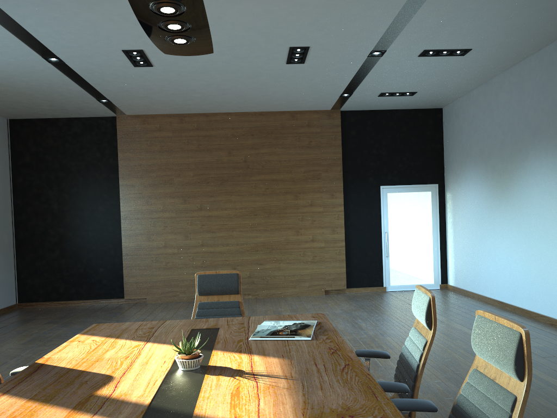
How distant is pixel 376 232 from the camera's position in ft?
32.3

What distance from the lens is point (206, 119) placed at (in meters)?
9.53

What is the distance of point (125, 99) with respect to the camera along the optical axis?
8.30m

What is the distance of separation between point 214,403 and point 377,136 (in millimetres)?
8564

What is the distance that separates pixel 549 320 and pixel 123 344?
582 cm

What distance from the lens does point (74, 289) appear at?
9.56 m

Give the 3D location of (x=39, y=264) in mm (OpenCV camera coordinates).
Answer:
(-4704, 660, 9504)

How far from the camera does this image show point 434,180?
9.90 meters

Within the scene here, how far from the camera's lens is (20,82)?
7107mm

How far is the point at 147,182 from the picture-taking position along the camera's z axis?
31.1ft

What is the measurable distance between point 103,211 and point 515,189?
7.42m

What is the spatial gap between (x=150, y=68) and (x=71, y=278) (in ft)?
16.0

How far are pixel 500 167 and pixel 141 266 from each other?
674 centimetres

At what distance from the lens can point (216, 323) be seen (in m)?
3.58

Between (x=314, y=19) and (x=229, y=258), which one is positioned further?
(x=229, y=258)

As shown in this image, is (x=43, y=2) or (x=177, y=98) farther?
(x=177, y=98)

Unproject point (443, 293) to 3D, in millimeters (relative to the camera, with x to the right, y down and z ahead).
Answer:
(3221, 1209, 9431)

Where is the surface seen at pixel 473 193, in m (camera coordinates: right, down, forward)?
(3.50, -0.68, 8.65)

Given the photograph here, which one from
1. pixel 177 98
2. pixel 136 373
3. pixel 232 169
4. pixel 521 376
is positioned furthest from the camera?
pixel 232 169

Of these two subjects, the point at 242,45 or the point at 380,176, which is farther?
the point at 380,176

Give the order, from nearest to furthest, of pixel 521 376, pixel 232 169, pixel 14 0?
pixel 521 376 → pixel 14 0 → pixel 232 169

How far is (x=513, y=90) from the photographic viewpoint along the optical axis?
7.22 meters

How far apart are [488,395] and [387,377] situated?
2798 millimetres
